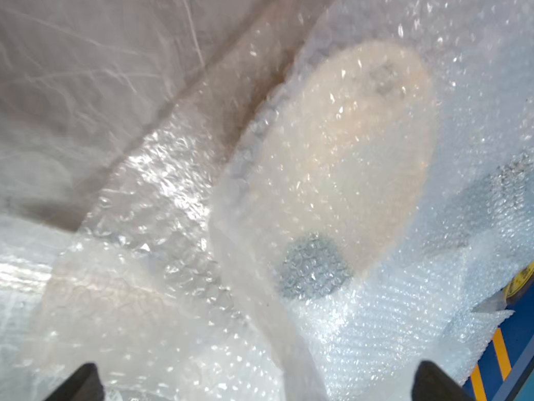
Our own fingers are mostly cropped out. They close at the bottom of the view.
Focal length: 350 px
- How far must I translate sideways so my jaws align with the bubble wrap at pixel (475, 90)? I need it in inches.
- right by 5.8 inches
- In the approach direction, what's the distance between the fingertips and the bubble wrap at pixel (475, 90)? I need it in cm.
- 17.8 centimetres
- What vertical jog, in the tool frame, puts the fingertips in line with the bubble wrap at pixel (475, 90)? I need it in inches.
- up by 1.4 inches
